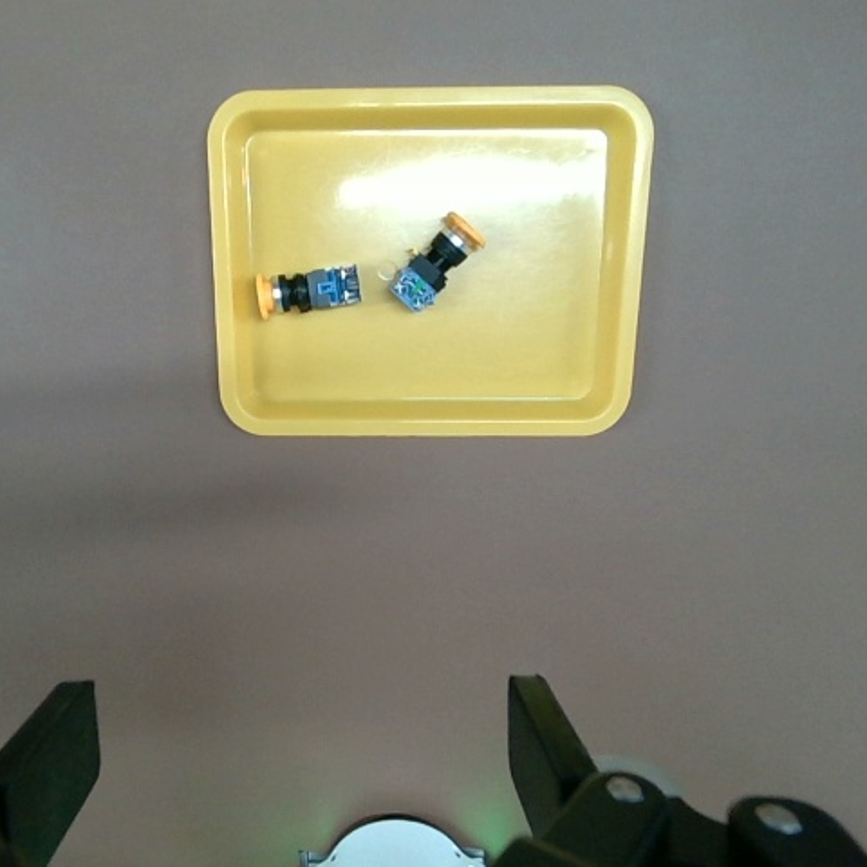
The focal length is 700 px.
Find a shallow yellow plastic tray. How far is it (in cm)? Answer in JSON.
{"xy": [327, 179], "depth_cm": 55.5}
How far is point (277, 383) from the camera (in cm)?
59.7
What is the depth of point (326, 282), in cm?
54.4
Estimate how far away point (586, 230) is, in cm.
55.6
